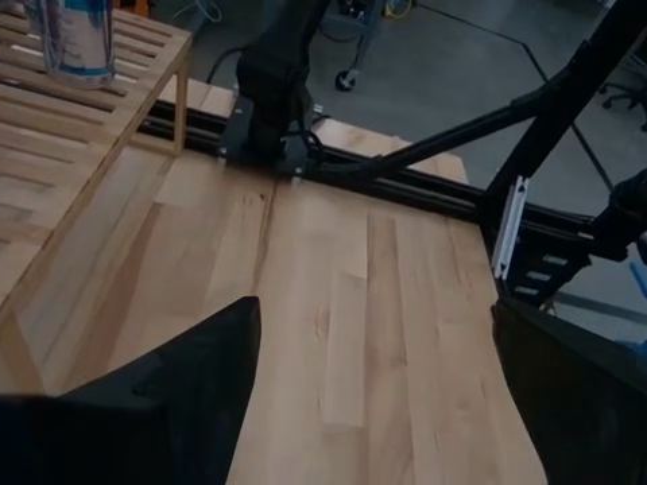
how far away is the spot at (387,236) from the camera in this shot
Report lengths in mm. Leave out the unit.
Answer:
625
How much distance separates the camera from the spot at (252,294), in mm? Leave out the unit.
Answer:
495
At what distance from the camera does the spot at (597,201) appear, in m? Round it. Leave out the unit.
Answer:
2.73
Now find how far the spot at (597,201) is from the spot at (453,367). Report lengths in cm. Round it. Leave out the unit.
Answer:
279
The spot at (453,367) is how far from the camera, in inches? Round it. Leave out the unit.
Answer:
20
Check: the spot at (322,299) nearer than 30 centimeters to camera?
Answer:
no
